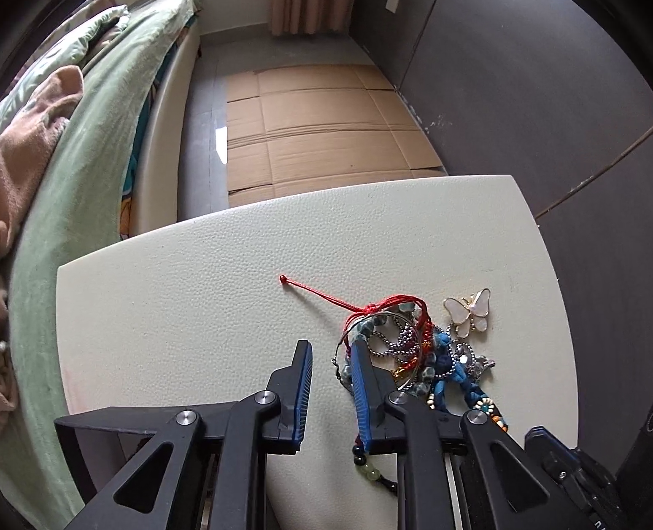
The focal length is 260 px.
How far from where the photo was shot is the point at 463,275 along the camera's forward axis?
0.535ft

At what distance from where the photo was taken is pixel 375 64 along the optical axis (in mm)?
944

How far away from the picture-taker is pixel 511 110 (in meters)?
0.423

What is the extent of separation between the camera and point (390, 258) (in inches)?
6.35

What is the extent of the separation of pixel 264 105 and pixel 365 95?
0.386 m

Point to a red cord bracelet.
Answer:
[382, 305]

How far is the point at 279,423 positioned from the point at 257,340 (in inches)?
2.97

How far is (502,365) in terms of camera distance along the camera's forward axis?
0.145 meters

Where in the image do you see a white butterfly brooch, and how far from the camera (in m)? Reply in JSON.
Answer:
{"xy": [468, 310], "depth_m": 0.150}

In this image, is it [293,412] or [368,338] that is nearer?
[293,412]

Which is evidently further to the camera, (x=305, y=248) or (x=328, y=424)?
(x=305, y=248)

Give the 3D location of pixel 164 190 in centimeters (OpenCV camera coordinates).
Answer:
(-32.9, -15.7, 44.2)

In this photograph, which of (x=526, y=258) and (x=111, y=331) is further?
(x=526, y=258)

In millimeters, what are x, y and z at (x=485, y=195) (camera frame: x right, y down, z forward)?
(136, -62, 187)

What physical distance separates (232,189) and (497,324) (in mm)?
678

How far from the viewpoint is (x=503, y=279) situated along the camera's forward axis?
0.165 metres

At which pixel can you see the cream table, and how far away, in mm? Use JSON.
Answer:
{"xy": [226, 291], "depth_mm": 145}

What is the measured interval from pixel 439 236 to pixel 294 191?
55.8 centimetres

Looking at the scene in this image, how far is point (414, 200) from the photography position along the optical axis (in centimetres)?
17.7

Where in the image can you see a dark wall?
(538, 93)

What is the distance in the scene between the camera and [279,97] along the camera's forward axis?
79.6 centimetres
